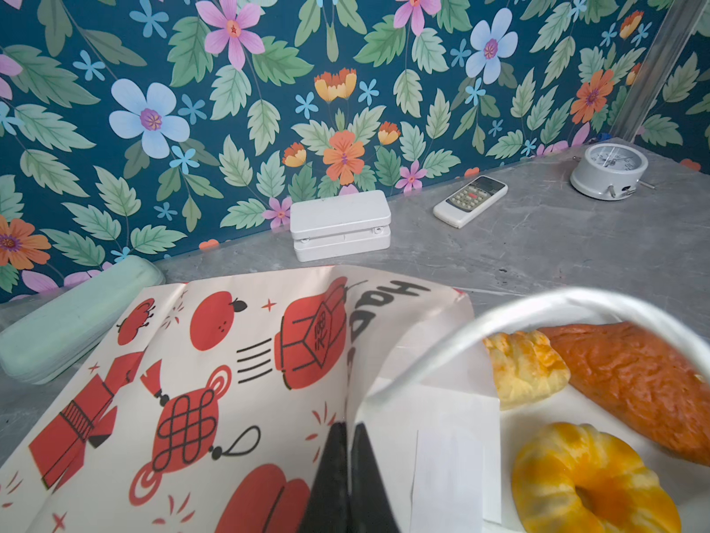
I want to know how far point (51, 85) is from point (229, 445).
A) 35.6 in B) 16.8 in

B

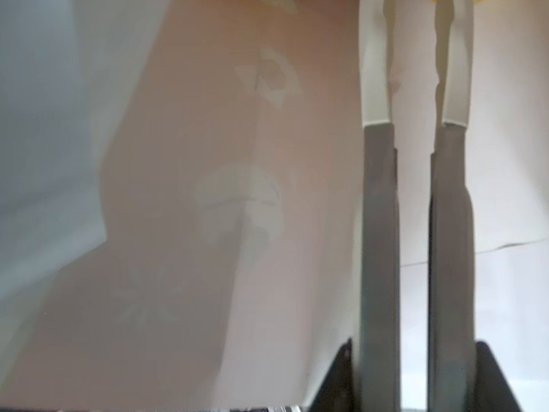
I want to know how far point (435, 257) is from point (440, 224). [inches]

0.3 in

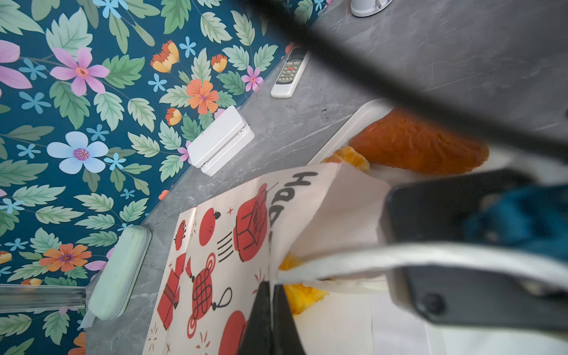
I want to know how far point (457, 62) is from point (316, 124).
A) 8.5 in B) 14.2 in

A

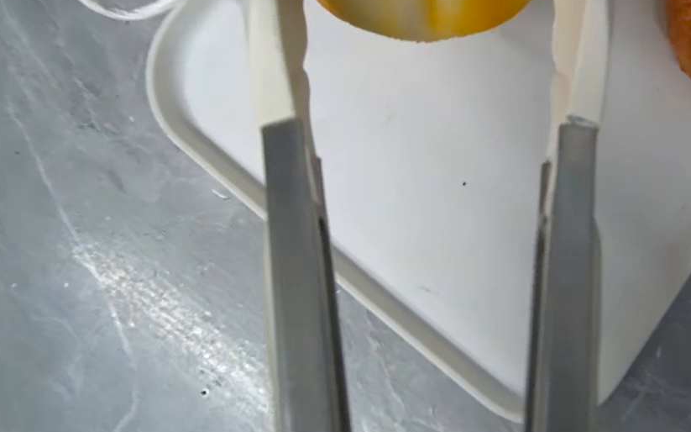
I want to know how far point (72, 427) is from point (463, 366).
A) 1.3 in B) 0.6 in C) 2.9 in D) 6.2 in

D

